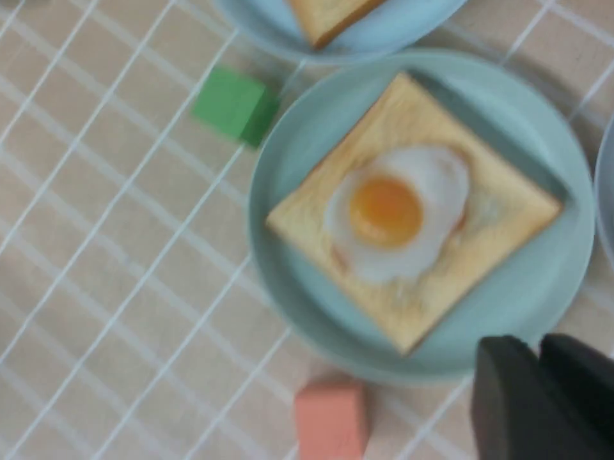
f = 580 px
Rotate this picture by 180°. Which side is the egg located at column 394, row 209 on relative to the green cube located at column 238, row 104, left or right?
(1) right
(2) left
2
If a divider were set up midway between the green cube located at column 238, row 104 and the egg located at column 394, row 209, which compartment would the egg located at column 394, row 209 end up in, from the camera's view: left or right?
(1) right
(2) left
1
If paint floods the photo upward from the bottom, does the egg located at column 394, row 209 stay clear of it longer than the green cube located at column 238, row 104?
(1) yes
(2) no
2
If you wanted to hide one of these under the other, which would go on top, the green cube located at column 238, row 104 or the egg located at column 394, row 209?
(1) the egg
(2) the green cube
1
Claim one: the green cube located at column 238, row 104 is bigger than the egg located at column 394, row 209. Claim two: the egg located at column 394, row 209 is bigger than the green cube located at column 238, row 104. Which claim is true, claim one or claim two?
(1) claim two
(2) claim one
1
